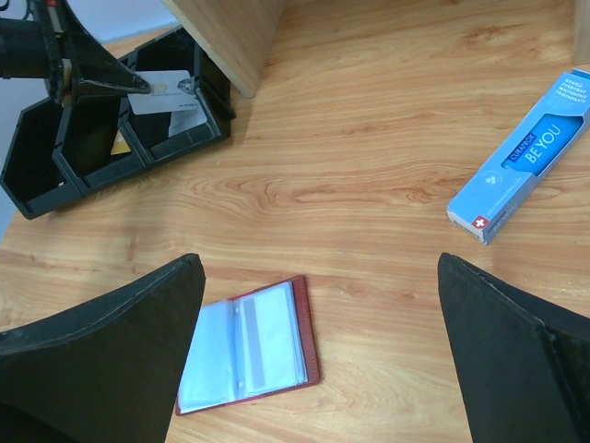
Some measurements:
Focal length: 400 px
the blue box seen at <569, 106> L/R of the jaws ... Right.
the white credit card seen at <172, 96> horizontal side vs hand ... Left.
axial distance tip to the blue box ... 20 centimetres.
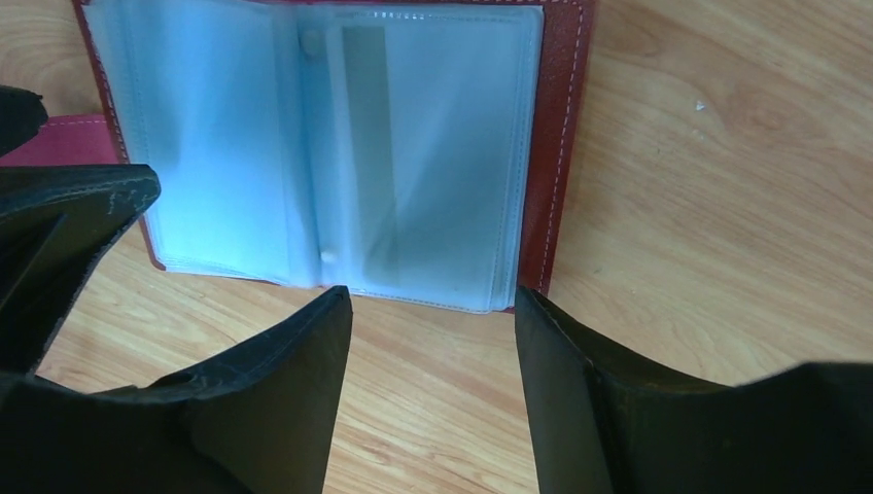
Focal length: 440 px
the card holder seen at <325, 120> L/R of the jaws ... Left.
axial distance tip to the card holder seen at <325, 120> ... 4 centimetres.
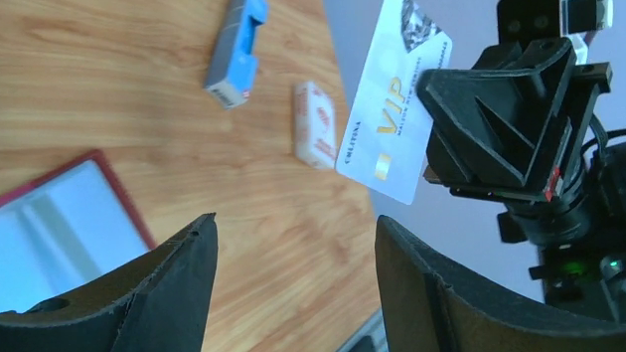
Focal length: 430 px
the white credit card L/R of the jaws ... Right.
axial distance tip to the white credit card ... 5 centimetres.
